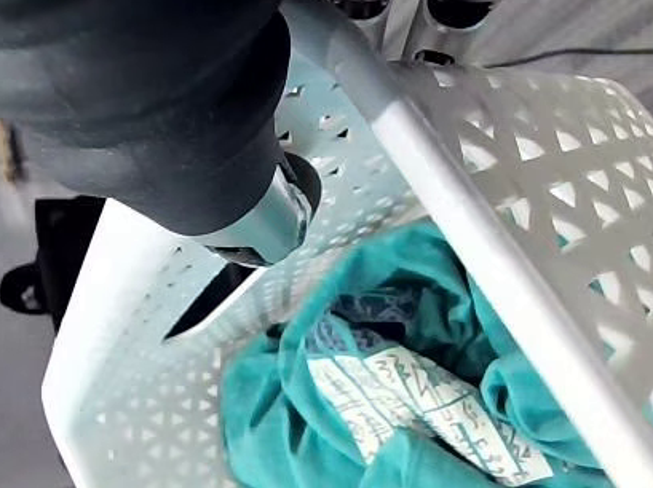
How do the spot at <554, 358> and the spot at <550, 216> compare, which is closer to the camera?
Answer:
the spot at <554, 358>
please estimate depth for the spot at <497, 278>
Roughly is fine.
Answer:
~84 mm
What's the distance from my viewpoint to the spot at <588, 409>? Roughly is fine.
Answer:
~80 mm
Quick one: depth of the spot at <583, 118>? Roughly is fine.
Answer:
~153 mm
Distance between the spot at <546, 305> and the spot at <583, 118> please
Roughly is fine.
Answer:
~95 mm
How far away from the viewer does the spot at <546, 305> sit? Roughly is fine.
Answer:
~82 mm
